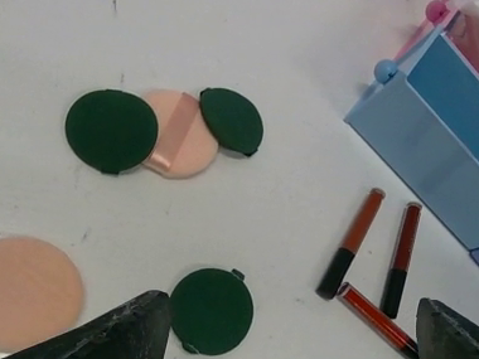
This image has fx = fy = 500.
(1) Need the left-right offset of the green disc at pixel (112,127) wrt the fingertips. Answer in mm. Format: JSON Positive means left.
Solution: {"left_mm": 113}
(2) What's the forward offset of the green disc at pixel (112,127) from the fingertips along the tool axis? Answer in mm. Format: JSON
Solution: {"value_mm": 160}
